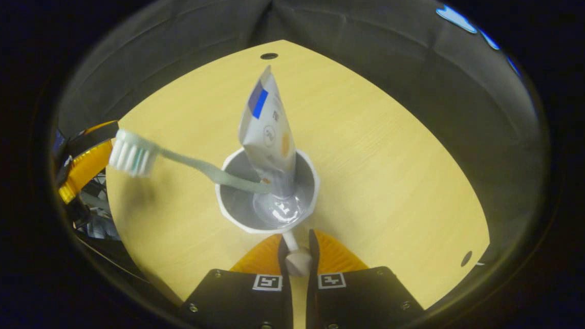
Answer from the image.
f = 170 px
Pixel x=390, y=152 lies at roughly 9in from the camera.
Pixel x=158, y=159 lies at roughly 11in from the camera.
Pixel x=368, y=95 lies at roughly 12in from the camera.
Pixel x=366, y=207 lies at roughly 8in from the camera.
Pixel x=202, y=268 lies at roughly 7in from the camera.
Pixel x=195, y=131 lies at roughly 11in from the camera.
